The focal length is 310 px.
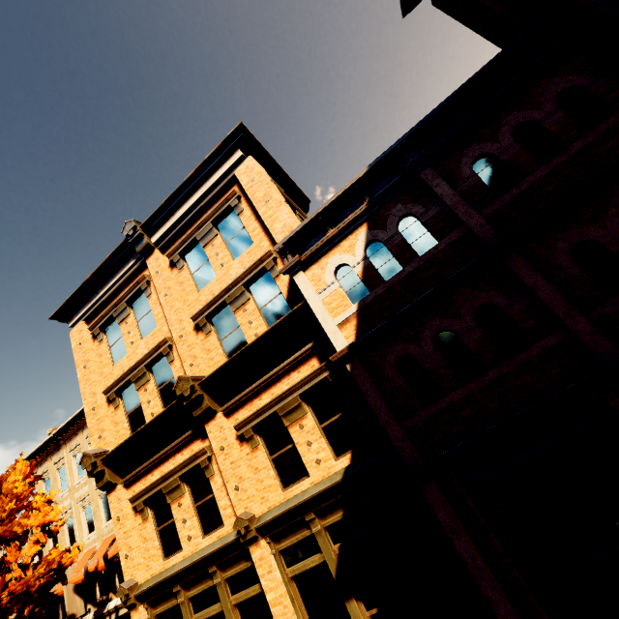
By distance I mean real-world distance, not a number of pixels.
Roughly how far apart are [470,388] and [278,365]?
5.11 meters

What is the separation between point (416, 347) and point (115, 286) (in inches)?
478

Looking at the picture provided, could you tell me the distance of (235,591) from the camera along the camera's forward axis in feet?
27.4

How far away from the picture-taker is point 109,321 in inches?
510

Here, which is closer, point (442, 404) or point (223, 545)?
point (442, 404)

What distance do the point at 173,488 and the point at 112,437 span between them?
137 inches

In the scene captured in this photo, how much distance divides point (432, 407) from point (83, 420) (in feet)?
68.4

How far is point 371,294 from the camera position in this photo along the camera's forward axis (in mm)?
7469

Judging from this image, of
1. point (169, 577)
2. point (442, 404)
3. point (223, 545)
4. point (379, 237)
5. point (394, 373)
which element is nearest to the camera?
point (442, 404)

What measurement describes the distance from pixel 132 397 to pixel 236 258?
661 centimetres

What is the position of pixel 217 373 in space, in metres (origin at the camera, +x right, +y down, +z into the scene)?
(-2.78, 1.93, 9.30)

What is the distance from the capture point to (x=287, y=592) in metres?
7.62

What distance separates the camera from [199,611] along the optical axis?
343 inches

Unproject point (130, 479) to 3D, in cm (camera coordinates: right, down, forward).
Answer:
(-627, 593, 1082)

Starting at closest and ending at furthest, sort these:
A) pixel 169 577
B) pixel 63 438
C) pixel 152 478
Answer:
pixel 169 577 < pixel 152 478 < pixel 63 438

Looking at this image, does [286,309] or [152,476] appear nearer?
[286,309]

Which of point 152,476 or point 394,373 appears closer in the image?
point 394,373

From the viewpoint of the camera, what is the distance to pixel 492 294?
6.40 meters

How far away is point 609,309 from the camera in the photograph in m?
5.50

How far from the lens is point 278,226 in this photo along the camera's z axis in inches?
384

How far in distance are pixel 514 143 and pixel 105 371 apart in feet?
49.6

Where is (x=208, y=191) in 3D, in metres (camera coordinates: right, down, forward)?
(-3.77, -4.39, 11.55)

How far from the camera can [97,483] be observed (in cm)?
1075
